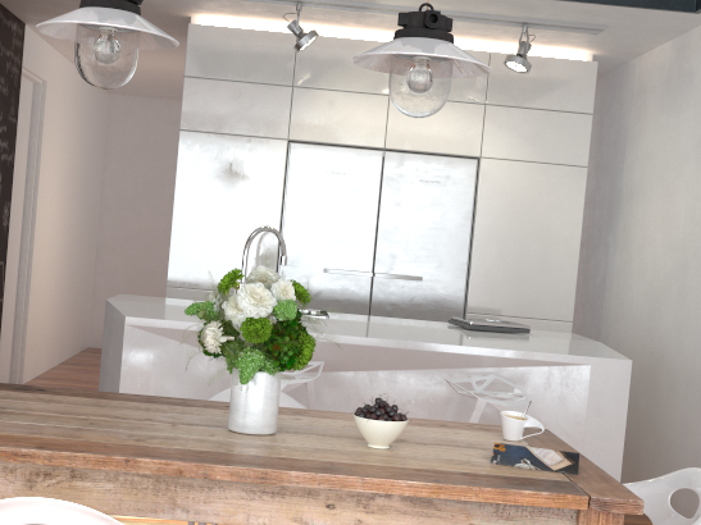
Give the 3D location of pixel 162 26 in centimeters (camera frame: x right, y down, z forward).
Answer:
(-118, -148, 710)

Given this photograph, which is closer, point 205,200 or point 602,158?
point 205,200

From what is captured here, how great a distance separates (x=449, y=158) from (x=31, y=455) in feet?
14.7

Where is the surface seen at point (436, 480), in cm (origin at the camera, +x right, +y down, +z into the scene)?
(20, 50, 260)

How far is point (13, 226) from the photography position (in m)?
7.98

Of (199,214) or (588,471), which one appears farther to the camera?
(199,214)

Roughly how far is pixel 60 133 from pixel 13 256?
4.29 ft

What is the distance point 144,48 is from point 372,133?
357 cm

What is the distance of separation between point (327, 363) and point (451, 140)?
2299mm

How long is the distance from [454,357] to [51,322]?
5.27 m

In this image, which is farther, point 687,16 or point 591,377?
point 687,16

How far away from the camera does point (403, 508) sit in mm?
2620

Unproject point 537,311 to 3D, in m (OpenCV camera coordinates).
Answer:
(1.10, 0.29, 6.72)

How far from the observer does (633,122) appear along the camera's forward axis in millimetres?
6776

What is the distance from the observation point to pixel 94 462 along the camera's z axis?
2.53 m

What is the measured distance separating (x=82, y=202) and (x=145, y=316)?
5689mm

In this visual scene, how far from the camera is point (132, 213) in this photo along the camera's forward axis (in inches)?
438

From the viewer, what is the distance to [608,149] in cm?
727

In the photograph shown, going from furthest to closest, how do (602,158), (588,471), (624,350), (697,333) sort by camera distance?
1. (602,158)
2. (624,350)
3. (697,333)
4. (588,471)

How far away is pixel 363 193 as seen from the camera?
21.8ft

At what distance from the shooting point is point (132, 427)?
292 centimetres

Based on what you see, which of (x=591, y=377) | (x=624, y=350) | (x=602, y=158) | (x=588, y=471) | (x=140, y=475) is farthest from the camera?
(x=602, y=158)

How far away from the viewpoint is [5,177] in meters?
7.26
